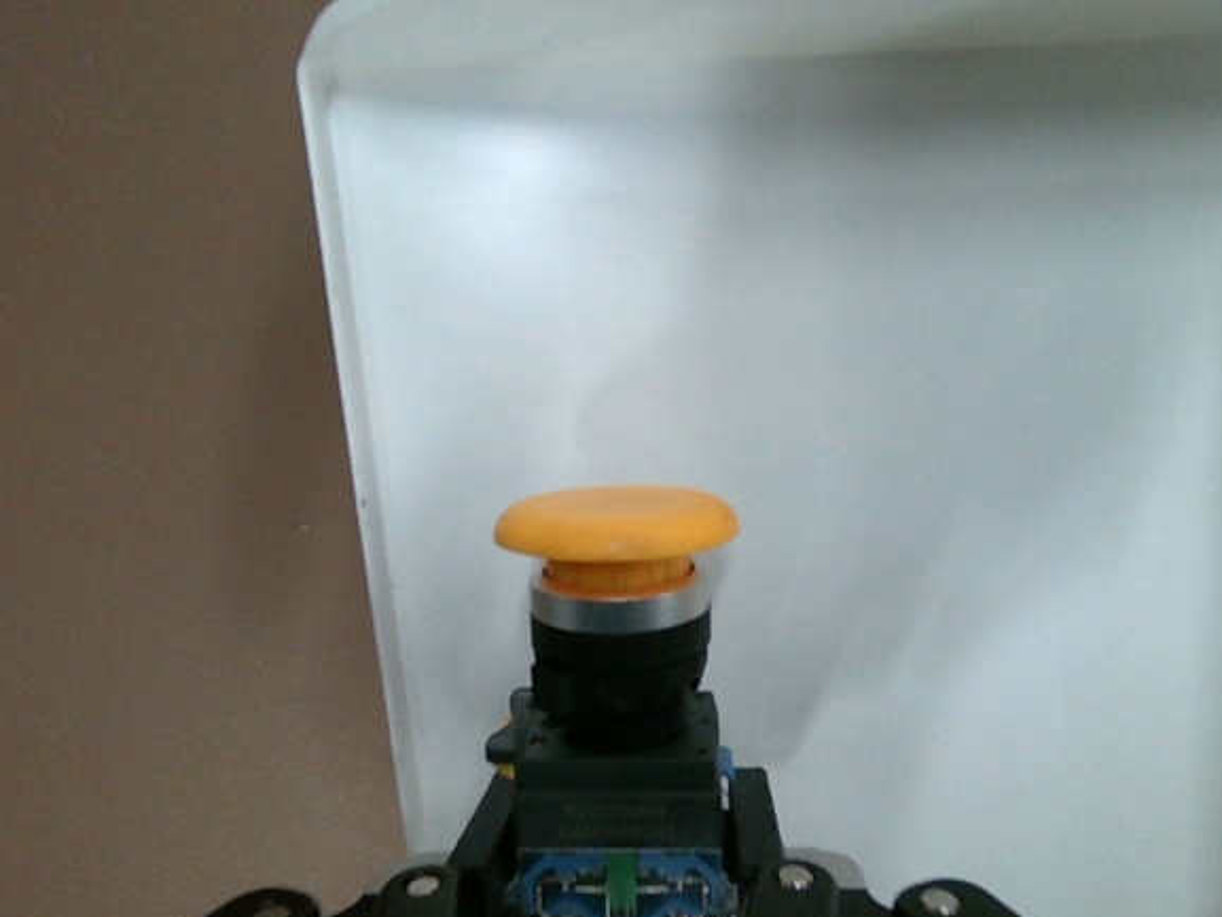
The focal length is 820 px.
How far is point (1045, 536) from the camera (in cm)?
18.5
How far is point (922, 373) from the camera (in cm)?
17.9
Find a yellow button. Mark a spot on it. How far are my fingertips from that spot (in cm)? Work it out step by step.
Where the fingertips would meet: pixel (628, 810), depth ≈ 16.4 cm
Yellow button: pixel (608, 541), depth ≈ 12.2 cm
Ahead = object depth − fingertip depth = 12.2 − 16.4 = -4.2 cm
Right of the fingertips ≈ 0.0 cm
Down from the fingertips ≈ -5.5 cm
Straight-line distance = √(ahead² + right² + down²) = √((-4.2)² + 0.0² + (-5.5)²) = 6.9 cm
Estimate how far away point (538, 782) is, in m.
0.125
